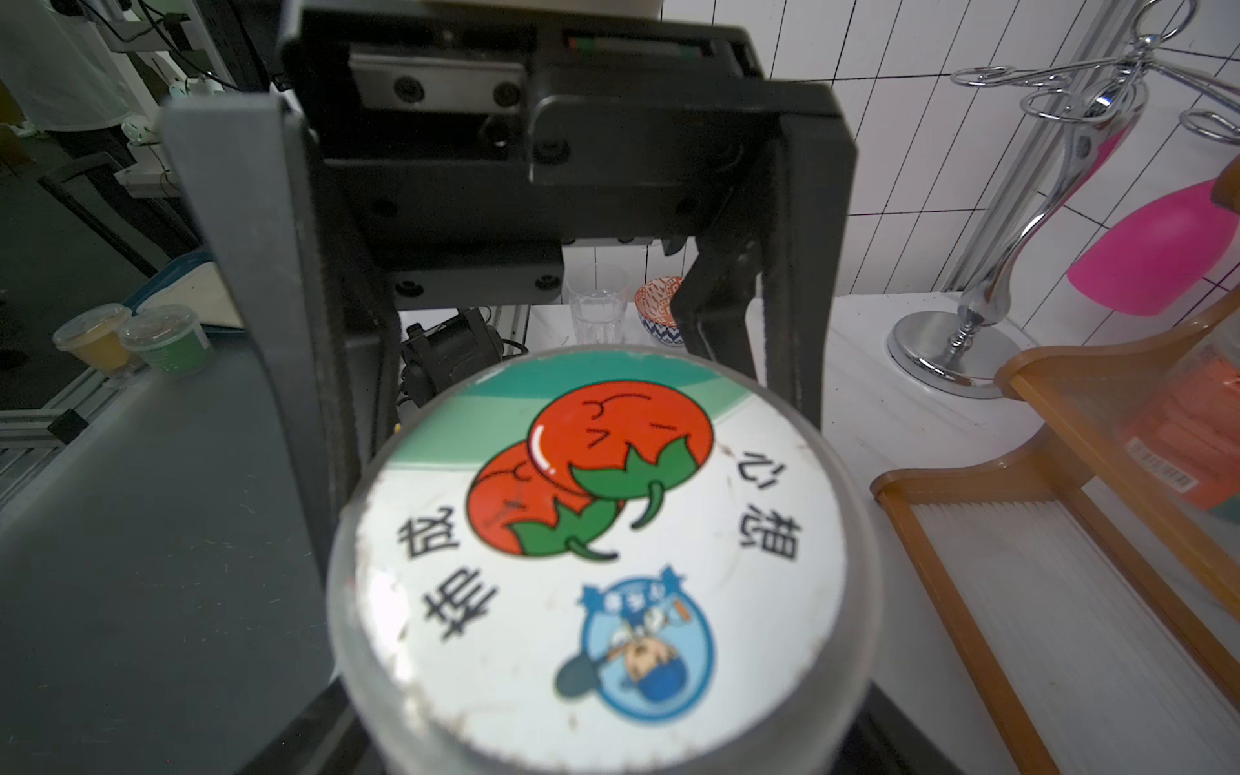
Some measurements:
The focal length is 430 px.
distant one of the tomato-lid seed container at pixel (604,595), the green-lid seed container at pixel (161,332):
the green-lid seed container
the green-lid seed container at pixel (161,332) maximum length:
0.098 meters
